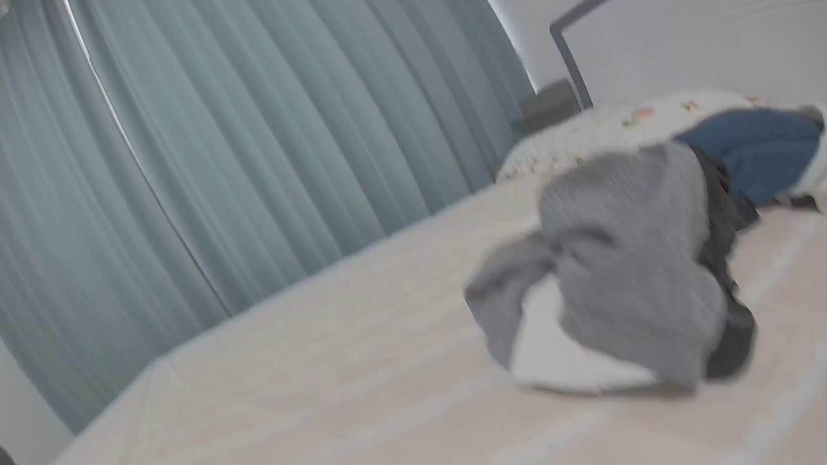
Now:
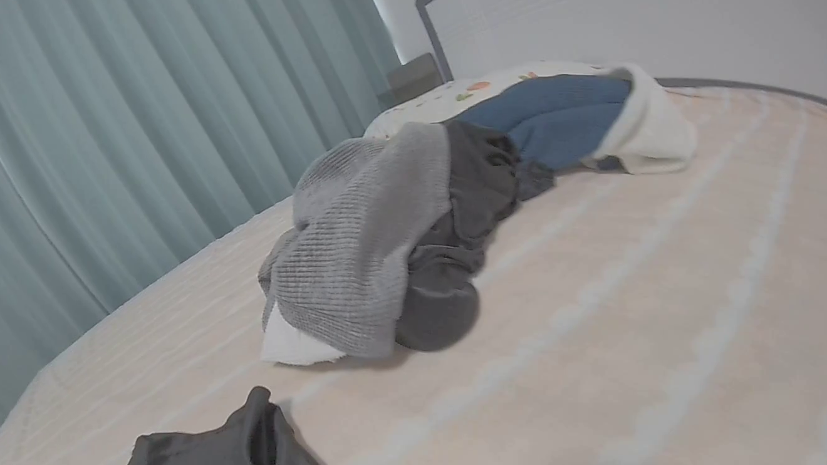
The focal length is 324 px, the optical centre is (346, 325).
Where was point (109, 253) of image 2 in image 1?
[238, 260]
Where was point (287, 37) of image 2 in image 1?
[423, 61]
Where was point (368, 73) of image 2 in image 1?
[501, 101]
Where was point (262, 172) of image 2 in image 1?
[397, 195]
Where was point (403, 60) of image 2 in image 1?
[536, 88]
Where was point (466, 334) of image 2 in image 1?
[746, 366]
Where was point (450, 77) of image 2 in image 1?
[589, 105]
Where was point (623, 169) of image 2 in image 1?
[815, 208]
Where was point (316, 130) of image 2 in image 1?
[451, 156]
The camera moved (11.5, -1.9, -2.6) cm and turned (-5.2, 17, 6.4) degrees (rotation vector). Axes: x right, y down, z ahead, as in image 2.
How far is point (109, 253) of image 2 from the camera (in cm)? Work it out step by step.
Match in image 1: (238, 260)
Lens distortion: too large to triangulate
Depth by eye ≈ 115.3 cm
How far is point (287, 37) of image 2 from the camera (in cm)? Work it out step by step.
Match in image 1: (423, 61)
Lens distortion: too large to triangulate
Depth by eye ≈ 103.6 cm
